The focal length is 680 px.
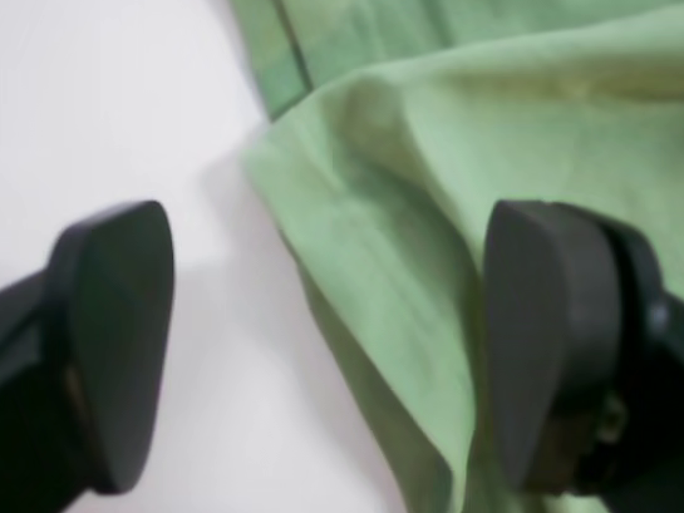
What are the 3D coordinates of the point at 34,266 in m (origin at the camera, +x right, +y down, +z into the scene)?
(-0.093, 0.003, 0.207)

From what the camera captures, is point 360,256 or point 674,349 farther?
point 360,256

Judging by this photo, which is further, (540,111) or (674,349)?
(540,111)

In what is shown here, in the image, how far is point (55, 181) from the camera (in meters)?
0.199

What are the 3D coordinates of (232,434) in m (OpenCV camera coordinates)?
(-0.032, 0.052, 0.196)

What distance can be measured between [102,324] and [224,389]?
109 mm

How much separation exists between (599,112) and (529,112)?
1.5 centimetres

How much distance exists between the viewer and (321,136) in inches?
6.62

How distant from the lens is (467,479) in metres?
0.172

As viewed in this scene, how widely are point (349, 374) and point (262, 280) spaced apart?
3.5cm

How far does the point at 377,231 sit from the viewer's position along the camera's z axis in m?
0.168

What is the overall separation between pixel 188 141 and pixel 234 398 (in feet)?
0.239

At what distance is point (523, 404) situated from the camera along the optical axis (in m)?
0.091

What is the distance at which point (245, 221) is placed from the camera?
0.184 m

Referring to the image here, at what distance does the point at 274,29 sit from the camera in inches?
6.83

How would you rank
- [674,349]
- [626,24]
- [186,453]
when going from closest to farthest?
[674,349] → [626,24] → [186,453]

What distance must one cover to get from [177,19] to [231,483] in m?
0.130

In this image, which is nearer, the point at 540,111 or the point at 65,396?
the point at 65,396

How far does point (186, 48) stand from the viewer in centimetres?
18.2

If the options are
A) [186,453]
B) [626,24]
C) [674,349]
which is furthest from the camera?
[186,453]

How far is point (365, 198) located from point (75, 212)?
0.292 ft

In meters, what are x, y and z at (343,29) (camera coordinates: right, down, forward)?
(0.000, -0.055, 0.168)

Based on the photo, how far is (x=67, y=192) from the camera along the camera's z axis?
199 millimetres
